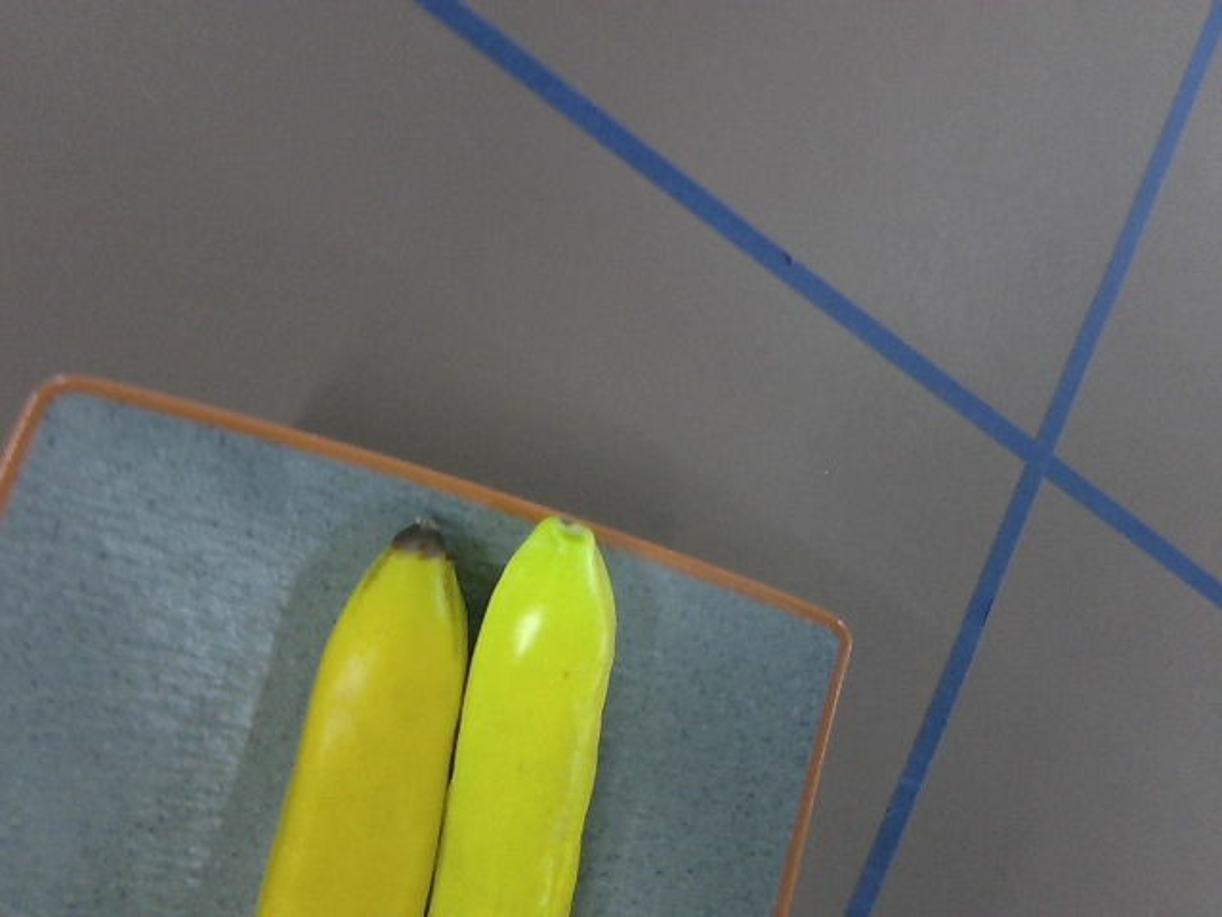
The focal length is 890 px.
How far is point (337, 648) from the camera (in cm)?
20.6
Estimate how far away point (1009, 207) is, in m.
0.361
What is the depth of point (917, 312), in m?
0.343
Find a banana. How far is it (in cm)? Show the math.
Pixel: (354, 849)
Endpoints: (307, 710), (451, 743)
Apparent size = √((451 − 307)² + (743 − 710)²) = 148 px
Real size ≈ 3.4 cm
Depth = focal length × real size ÷ apparent size = 890 × 3.4 ÷ 148 = 20.4 cm
